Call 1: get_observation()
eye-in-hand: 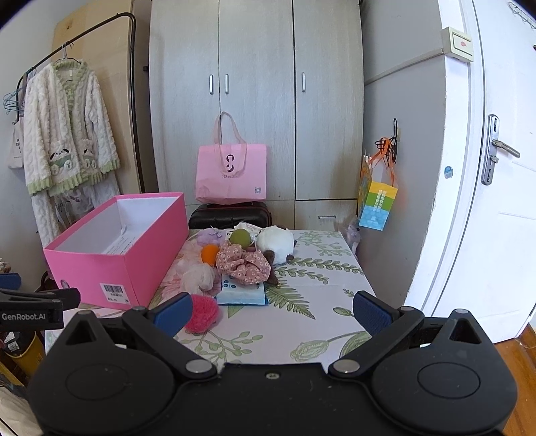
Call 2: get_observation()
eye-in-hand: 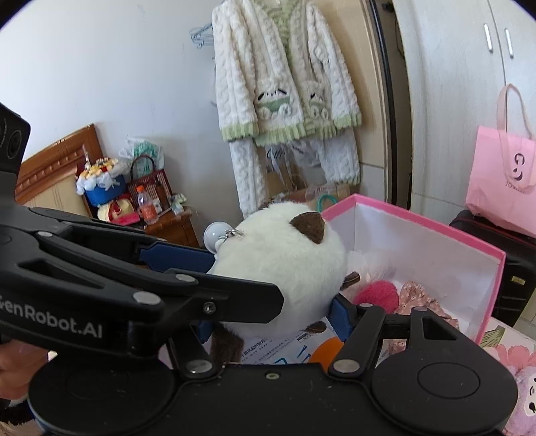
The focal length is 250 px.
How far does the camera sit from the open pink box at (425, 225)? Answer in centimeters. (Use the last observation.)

23.3

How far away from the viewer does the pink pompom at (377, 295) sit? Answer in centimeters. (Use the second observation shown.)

24.6

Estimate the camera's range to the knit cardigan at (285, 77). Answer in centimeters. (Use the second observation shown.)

73.0

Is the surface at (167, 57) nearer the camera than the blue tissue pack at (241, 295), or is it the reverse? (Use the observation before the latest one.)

blue tissue pack at (241, 295)

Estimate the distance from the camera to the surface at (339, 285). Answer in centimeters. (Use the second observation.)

12.1

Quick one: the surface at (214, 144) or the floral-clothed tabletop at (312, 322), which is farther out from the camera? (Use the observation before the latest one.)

surface at (214, 144)

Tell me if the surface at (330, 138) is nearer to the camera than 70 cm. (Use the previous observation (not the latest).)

no

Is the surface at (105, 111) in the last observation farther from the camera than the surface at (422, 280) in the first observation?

yes

